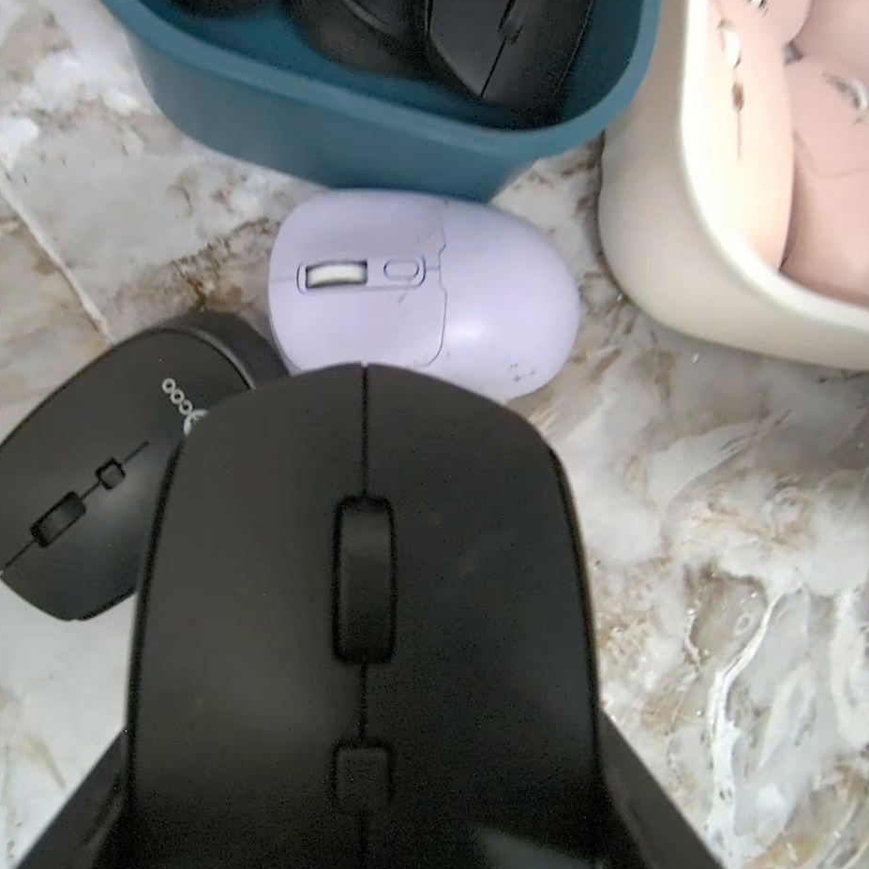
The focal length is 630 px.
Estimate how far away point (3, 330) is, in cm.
20.0
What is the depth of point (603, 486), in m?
0.227
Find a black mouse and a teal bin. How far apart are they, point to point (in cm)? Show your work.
Black mouse: at (363, 684), depth ≈ 7.2 cm
Teal bin: at (244, 86), depth ≈ 15.8 cm
Difference across the image ≈ 10.6 cm
Depth difference = 15.8 - 7.2 = 8.6 cm
Straight-line distance = √(difference across the image² + depth difference²) = √(10.6² + 8.6²) = 13.6 cm
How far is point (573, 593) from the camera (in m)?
0.077
